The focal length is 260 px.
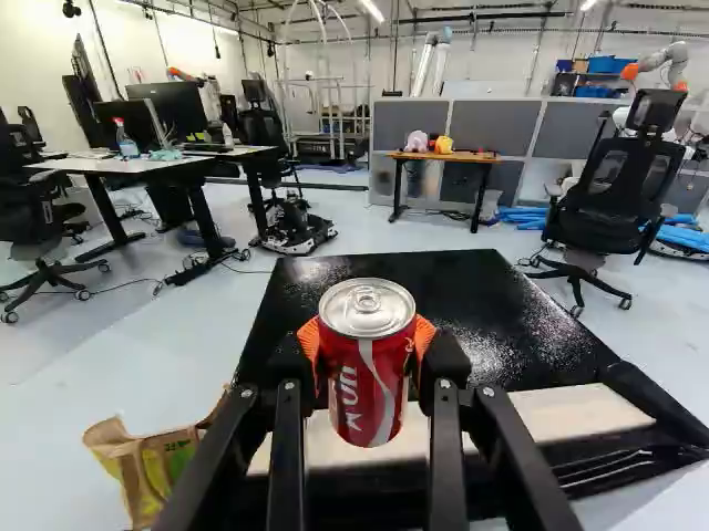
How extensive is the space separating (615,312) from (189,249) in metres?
3.262

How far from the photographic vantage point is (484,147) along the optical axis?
2778mm

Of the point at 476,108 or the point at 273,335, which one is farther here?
the point at 476,108

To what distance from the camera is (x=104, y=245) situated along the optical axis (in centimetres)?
242.1

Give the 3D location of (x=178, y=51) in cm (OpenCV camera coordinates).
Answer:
(-423.0, -512.4, 580.4)

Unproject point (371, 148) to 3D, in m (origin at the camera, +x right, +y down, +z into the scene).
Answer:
(0.068, -1.475, 3.028)

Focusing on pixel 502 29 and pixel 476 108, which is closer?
pixel 476 108

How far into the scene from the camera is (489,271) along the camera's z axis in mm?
503

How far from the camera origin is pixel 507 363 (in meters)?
0.318

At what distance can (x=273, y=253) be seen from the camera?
230.0 centimetres

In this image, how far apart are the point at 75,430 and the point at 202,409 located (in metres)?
0.481

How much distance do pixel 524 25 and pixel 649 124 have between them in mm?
6904

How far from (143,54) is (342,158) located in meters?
4.690

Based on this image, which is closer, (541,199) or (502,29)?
(541,199)

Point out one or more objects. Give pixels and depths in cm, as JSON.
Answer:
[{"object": "red drink can", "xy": [368, 388], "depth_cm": 15.7}, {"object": "white desk", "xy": [123, 165], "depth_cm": 150.7}, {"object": "office chair", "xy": [620, 188], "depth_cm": 136.9}]

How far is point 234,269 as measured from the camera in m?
2.083

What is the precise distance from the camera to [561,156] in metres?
2.710

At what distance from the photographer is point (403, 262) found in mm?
528
